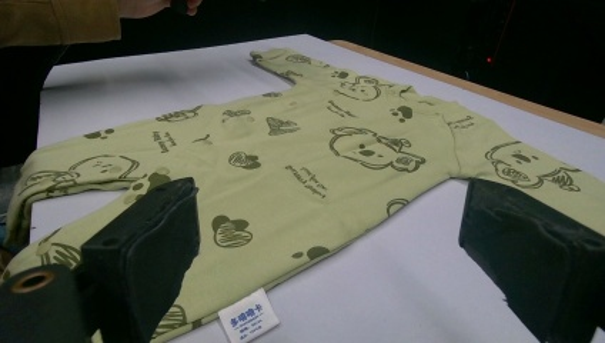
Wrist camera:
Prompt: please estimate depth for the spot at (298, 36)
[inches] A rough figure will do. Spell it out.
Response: Twenty-seven inches

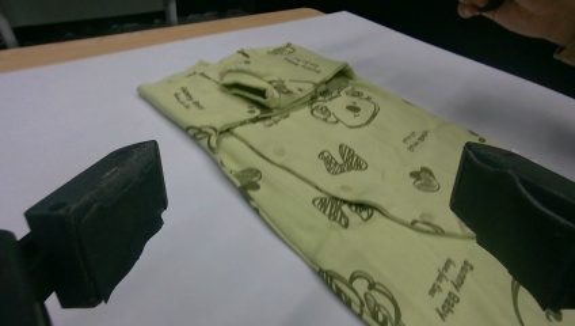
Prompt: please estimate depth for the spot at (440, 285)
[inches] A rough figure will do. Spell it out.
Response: Seven inches

